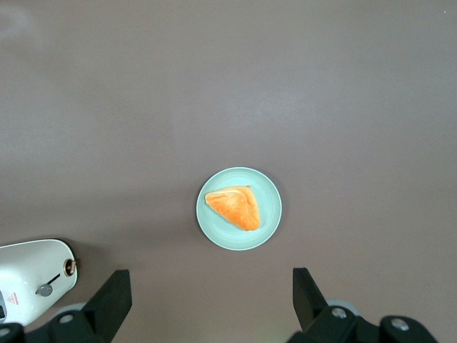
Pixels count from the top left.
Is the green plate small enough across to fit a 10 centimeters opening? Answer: no
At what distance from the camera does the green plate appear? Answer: 65.6 centimeters
